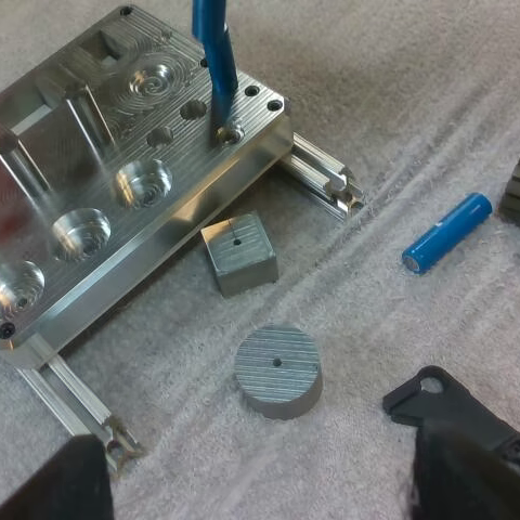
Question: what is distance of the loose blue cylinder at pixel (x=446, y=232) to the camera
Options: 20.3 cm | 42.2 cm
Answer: 42.2 cm

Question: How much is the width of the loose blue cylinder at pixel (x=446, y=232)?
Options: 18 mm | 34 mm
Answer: 18 mm

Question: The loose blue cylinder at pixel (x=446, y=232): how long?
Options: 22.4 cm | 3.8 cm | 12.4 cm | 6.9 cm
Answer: 6.9 cm

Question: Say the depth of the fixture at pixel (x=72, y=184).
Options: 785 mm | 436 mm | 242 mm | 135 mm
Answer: 436 mm

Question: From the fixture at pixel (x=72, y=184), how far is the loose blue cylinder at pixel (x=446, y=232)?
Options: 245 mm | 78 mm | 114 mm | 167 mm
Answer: 245 mm

